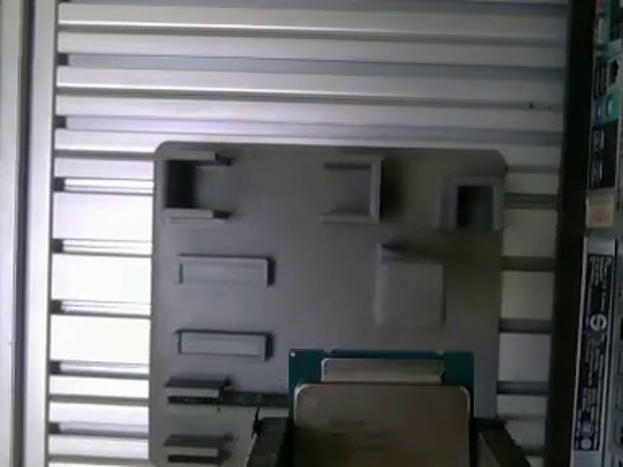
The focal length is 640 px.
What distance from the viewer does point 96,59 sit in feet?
1.355

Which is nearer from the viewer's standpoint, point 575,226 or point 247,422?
point 575,226

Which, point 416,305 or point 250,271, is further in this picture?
point 250,271

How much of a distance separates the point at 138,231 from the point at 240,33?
14.1 centimetres

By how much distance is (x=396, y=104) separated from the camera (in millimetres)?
401

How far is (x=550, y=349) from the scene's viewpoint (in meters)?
0.389

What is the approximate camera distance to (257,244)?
401mm

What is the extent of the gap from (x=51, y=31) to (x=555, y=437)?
40.5 centimetres

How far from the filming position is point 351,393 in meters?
0.155

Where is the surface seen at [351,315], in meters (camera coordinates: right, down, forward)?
(0.025, 0.051, 0.399)

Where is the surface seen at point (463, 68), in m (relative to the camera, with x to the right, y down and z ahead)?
(0.094, -0.102, 0.398)

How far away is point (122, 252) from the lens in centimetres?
41.4

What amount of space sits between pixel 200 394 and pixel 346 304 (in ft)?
0.340

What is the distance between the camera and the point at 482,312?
39.6 cm

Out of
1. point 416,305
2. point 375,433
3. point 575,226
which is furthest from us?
point 575,226

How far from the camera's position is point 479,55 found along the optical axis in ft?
1.303

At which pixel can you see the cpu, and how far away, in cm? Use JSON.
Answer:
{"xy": [382, 456], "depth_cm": 15.4}

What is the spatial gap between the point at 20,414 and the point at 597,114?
40.6 centimetres
